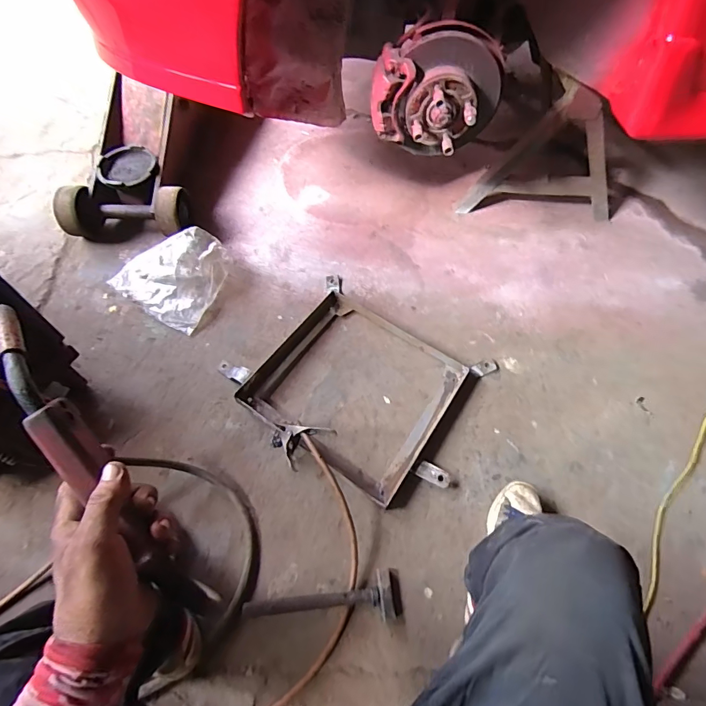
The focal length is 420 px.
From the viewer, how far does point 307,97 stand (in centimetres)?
87.1

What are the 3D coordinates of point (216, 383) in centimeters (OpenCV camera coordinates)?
(-32.2, 7.0, 99.6)

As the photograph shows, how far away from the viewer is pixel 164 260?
3.553ft

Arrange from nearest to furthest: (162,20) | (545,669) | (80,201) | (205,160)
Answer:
(545,669), (162,20), (80,201), (205,160)

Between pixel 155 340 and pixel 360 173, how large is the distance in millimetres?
837

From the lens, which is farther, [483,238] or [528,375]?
[483,238]

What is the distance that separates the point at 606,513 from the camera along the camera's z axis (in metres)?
0.84

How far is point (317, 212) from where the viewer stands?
1.29 meters

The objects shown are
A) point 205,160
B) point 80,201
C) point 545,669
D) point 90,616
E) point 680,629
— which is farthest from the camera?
point 205,160

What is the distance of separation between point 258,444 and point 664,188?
61.29 inches

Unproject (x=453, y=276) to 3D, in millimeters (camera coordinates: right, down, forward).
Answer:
(282, -215, 1172)

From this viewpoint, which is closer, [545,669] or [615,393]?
[545,669]

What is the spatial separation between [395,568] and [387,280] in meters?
0.71

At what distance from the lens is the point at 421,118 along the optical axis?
819mm

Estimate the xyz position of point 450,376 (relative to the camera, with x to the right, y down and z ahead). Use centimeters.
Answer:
(23.1, 5.4, 99.7)

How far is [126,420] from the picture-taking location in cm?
95.9

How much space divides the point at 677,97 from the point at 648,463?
0.71m

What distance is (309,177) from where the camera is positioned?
4.504 feet

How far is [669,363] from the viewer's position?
103.6cm

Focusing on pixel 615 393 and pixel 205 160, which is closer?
pixel 615 393

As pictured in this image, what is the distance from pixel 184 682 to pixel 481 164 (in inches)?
60.94

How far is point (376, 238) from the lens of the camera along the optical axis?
1.22 meters

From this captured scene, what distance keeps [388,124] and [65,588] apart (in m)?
0.87
